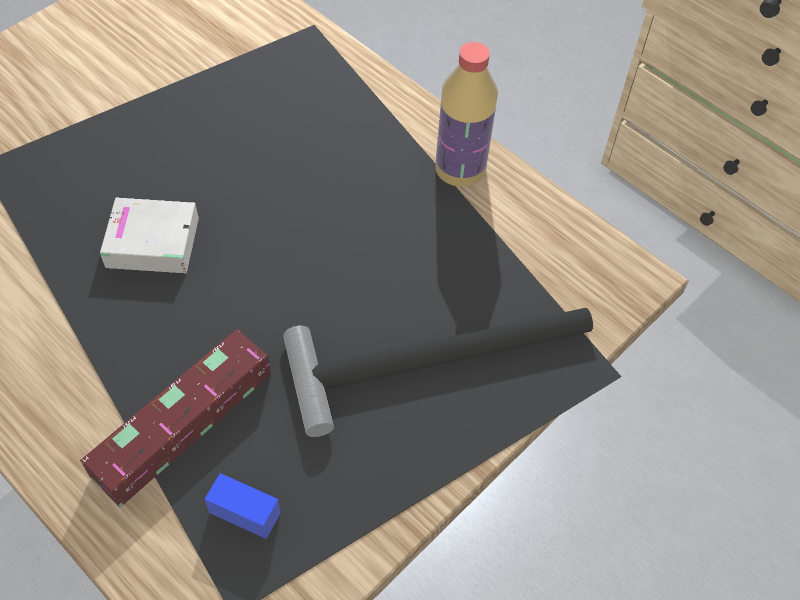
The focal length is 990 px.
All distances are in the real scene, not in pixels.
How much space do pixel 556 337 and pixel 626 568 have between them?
81.5 cm

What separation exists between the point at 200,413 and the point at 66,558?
88.3 cm

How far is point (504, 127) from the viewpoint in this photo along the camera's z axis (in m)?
2.202

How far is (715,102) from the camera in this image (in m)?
1.799

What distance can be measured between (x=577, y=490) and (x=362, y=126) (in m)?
0.862

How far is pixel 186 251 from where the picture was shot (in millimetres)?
1033

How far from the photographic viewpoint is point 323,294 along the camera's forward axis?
3.387 ft

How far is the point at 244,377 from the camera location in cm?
93.6

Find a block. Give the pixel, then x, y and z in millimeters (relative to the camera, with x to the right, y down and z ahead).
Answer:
(243, 505), at (-137, 180, 869)

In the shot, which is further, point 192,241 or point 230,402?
point 192,241

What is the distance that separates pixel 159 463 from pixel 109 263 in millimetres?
242

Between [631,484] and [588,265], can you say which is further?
[631,484]

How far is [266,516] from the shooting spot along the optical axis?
864mm

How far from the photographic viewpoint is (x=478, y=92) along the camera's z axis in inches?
39.64

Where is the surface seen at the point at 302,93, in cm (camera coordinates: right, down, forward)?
(-11.7, -24.8, 118.9)

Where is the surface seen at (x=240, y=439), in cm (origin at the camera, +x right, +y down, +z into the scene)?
(-15.1, 13.2, 94.0)

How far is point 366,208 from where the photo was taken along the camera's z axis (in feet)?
3.596

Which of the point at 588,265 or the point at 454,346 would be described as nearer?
the point at 454,346
